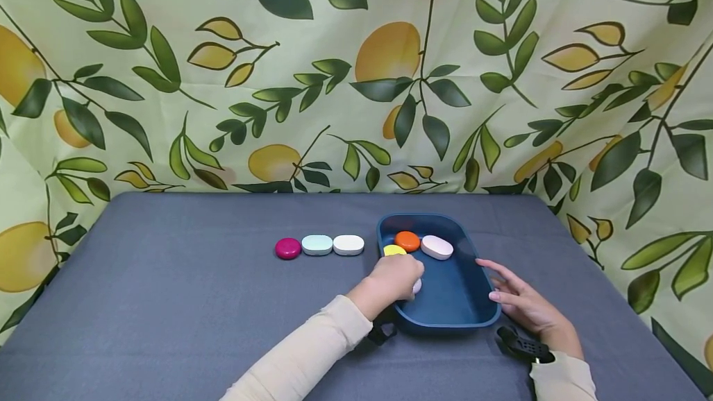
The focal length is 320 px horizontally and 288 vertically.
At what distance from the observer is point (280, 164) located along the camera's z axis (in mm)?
666

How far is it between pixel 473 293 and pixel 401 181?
0.304m

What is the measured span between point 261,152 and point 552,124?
556mm

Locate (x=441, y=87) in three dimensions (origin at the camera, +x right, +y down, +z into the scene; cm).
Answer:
(15.1, -22.6, 59.3)

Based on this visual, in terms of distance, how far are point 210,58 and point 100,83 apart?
0.728ft

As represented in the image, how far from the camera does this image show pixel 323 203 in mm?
732

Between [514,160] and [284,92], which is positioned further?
[514,160]

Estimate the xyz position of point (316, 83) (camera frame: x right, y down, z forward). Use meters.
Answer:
(-0.066, -0.210, 0.515)

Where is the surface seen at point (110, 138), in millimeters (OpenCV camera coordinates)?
(-488, -136, 593)

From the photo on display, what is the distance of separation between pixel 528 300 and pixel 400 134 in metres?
0.382

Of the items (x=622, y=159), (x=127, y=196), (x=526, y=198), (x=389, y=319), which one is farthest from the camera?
(x=526, y=198)

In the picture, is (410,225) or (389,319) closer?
(389,319)

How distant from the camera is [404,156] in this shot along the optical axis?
70.5 centimetres

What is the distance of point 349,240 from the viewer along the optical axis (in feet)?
2.041

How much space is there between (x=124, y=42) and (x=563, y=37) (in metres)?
0.709

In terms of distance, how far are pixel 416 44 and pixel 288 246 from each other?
438mm

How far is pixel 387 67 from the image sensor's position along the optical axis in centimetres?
52.1

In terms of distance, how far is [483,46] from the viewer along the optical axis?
0.544 meters

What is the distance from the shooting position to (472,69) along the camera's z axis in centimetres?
56.9

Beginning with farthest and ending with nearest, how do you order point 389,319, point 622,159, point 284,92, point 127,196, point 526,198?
point 526,198 > point 127,196 > point 622,159 > point 284,92 > point 389,319

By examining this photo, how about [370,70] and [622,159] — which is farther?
[622,159]

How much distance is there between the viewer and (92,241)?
1.905 feet

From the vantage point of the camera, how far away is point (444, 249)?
62.7 cm
